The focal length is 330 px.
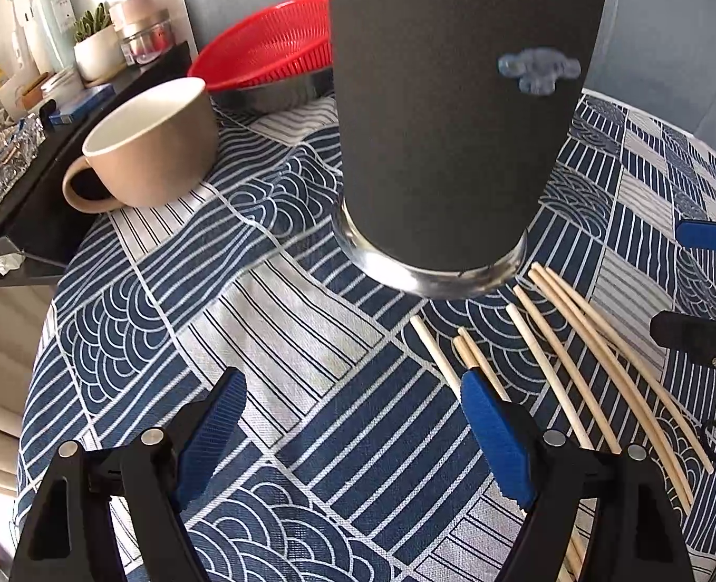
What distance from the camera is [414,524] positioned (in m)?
0.102

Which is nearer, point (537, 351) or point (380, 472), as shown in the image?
point (380, 472)

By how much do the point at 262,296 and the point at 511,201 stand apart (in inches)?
4.72

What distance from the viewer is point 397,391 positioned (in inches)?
5.20

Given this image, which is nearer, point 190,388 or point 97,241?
point 190,388

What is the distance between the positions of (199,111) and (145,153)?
0.144 ft

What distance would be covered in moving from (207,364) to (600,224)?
0.869 ft

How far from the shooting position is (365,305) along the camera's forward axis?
6.07 inches

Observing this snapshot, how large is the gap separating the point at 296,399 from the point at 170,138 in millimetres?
163

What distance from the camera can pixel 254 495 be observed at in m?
0.107

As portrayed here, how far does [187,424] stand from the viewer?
0.073 metres

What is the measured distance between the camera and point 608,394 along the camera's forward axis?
12.4cm

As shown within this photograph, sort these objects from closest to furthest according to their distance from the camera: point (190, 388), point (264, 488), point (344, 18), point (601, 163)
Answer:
point (344, 18), point (264, 488), point (190, 388), point (601, 163)

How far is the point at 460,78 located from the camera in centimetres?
7.4

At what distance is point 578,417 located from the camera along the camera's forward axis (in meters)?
0.117

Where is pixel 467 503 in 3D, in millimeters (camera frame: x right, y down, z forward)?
(44, 85, 105)

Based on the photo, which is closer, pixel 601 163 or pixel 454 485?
pixel 454 485

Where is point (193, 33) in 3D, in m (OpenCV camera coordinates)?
(-0.215, -0.338, 0.284)

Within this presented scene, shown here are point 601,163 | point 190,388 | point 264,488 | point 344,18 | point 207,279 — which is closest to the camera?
point 344,18

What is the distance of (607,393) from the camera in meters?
0.124

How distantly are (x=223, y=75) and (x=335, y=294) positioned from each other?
29.7 cm

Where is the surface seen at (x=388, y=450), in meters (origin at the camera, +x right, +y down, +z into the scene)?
(0.012, 0.064, 0.119)

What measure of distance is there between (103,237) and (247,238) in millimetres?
130
